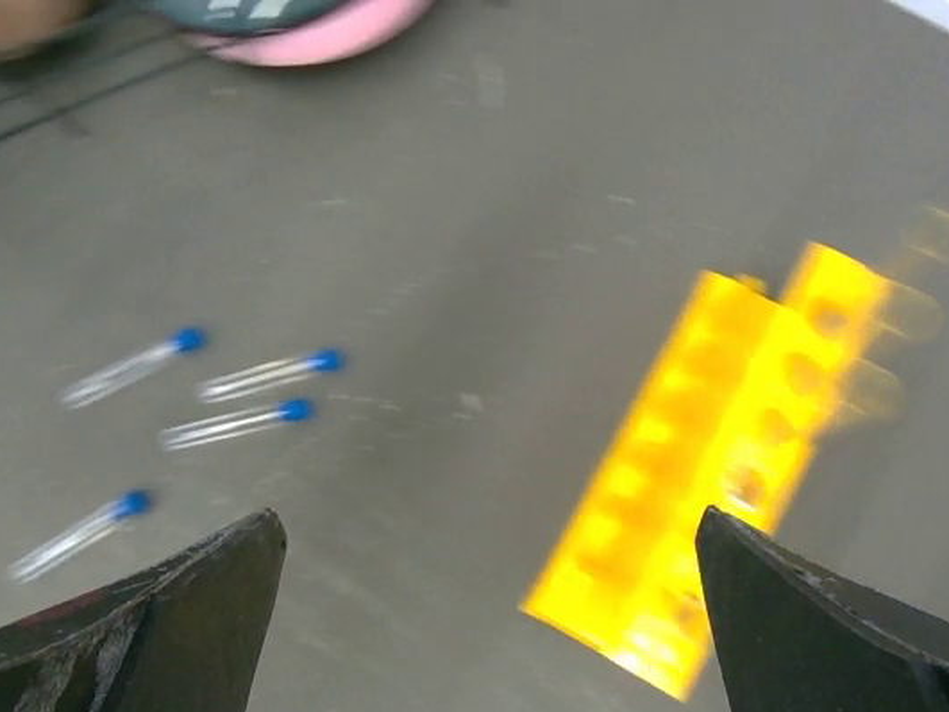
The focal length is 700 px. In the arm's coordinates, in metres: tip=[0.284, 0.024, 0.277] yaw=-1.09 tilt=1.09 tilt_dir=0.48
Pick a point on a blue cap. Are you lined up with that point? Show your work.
Blue cap: pixel (295, 410)
Spot straight below the gripper: (494, 566)
Error right in the picture ≈ -0.121 m
Error up in the picture ≈ 0.091 m
Picture right, in the arm's axes = (cos(yaw), sin(yaw)) = (cos(-1.09), sin(-1.09)) = (0.462, -0.887)
Picture up, in the arm's axes = (-sin(yaw), cos(yaw)) = (0.887, 0.462)
Move = error right * picture right + error up * picture up = -0.121 * (0.462, -0.887) + 0.091 * (0.887, 0.462) = (0.025, 0.149) m
Target = tip + move = (0.284, 0.024) + (0.025, 0.149) = (0.309, 0.173) m
Distance to move = sqrt(0.025^2 + 0.149^2) = 0.151 m
Lined up (within 0.02 m)? 0.151 >= 0.02, so no
